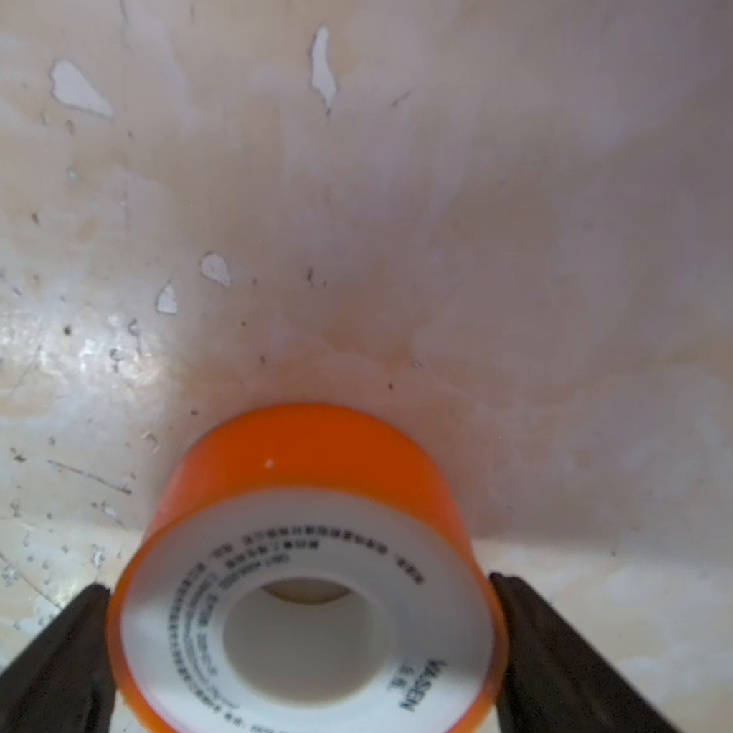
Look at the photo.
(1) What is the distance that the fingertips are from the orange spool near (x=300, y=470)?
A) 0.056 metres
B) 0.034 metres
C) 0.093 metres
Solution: B
